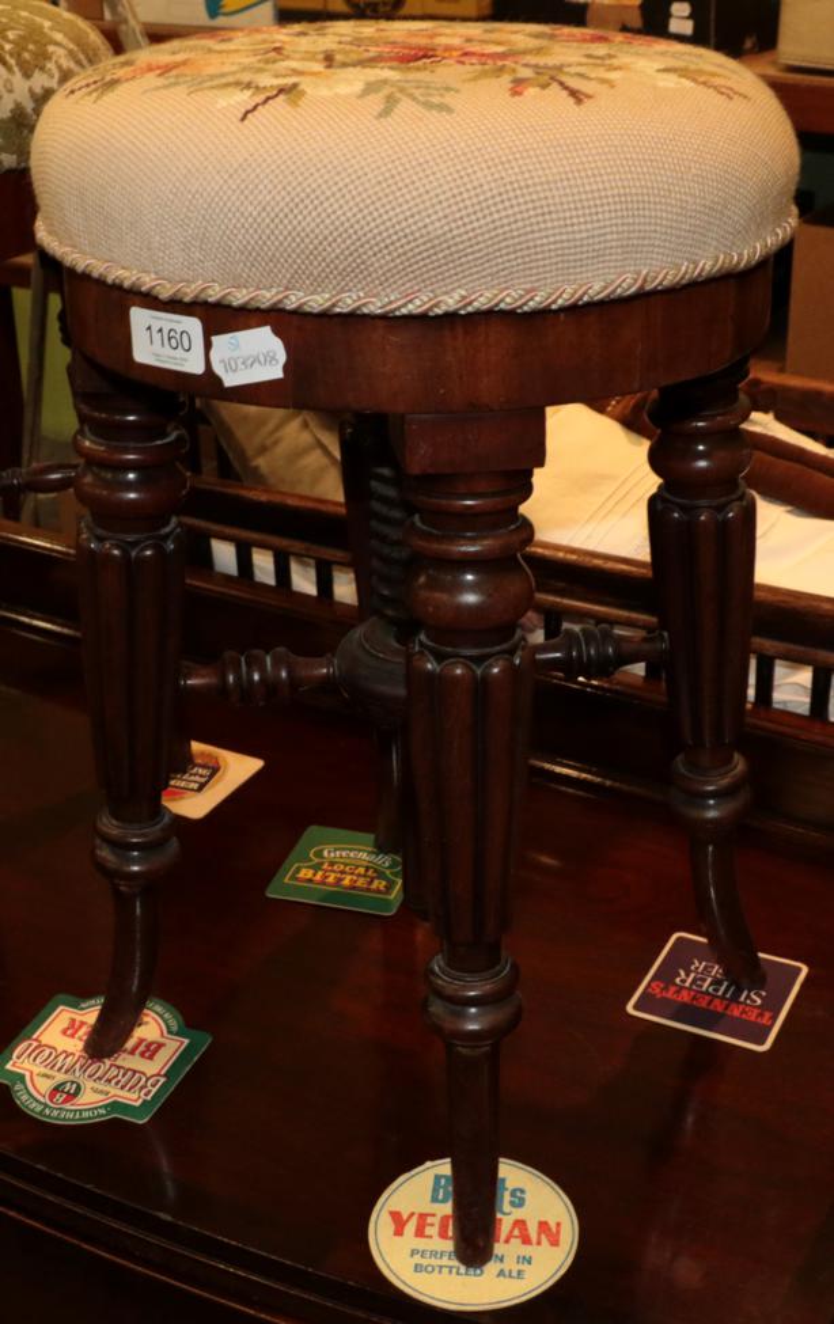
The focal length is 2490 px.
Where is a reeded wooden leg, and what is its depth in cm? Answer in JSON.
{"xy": [467, 793], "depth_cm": 115.9}
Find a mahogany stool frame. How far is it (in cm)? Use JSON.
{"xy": [438, 609], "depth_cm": 112.0}
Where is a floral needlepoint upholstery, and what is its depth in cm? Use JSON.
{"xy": [413, 167], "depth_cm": 104.9}
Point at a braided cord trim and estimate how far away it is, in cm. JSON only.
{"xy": [416, 298], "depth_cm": 106.1}
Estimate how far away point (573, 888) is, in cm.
161.4
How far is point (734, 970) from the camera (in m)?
1.470
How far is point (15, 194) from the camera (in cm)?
149.6
